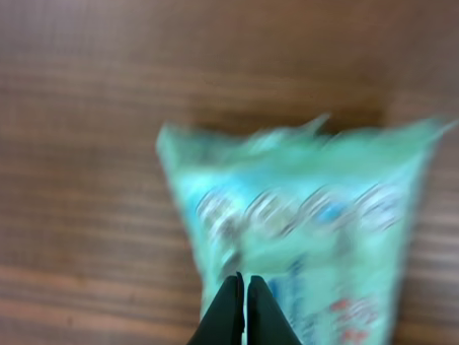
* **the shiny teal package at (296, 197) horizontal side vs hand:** Right
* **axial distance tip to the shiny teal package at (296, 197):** 1 in
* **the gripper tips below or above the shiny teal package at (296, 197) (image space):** Below
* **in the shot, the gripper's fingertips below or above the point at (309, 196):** Below
